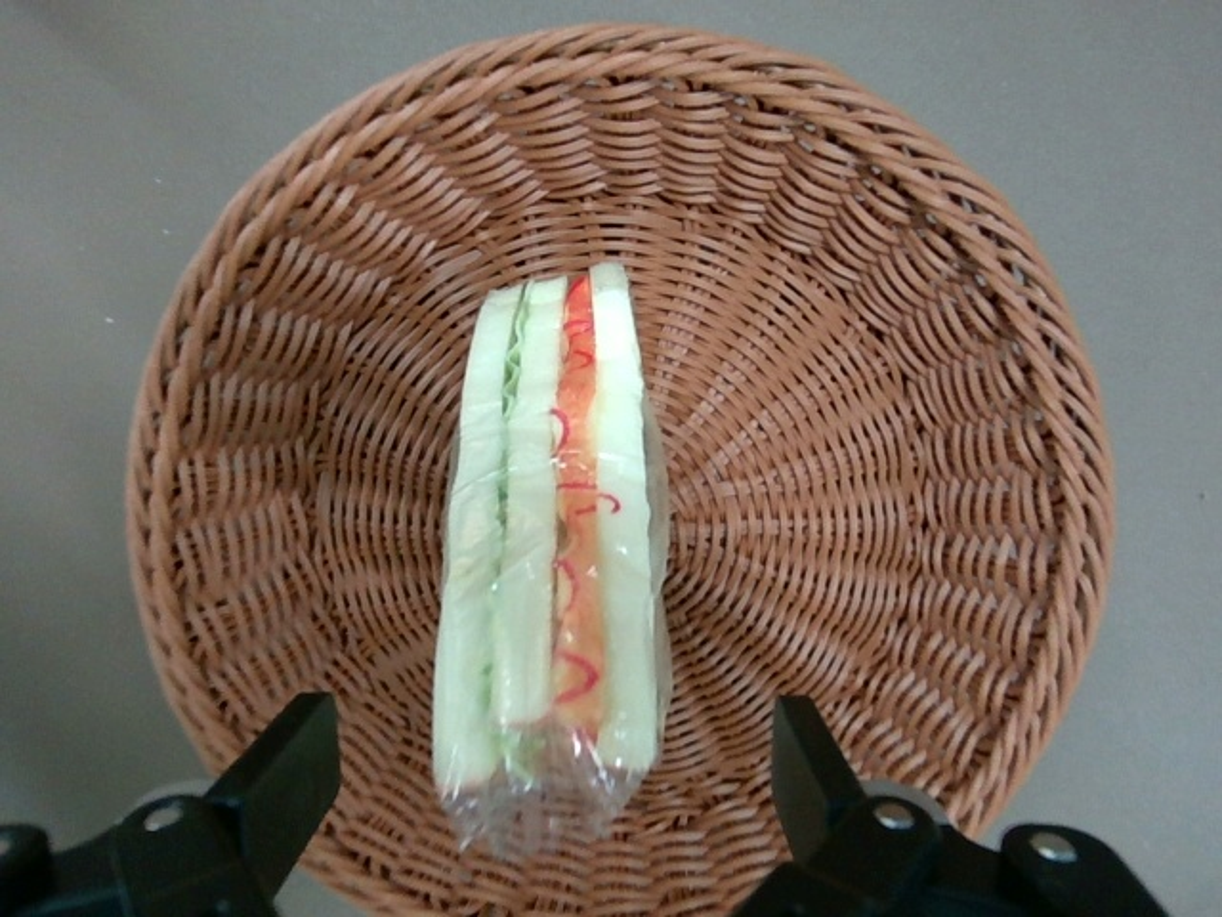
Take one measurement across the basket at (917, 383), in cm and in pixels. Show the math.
Actual size ~ 28.8 cm
Opposite edges: (128, 470), (1112, 470)
Size in the image = 1112 - 128 = 984 px
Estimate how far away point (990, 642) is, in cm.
23.5
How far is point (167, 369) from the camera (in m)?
0.217
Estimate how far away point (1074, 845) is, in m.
0.094
